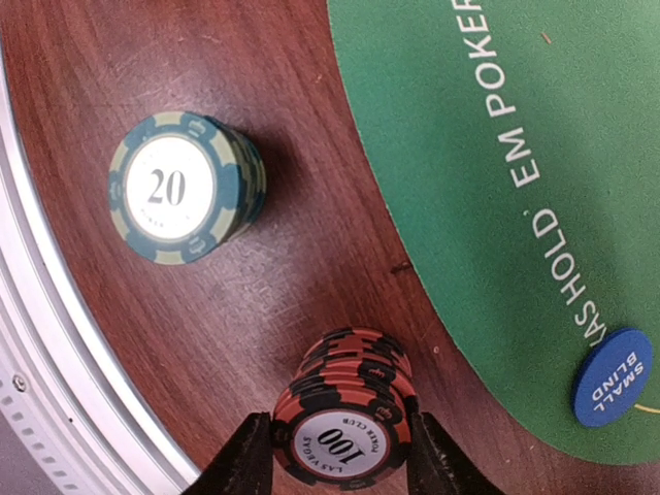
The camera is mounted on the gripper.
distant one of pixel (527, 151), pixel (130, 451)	pixel (130, 451)
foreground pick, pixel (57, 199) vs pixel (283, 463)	pixel (283, 463)
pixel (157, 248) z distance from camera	3 in
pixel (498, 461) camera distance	5 in
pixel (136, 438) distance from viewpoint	5 in
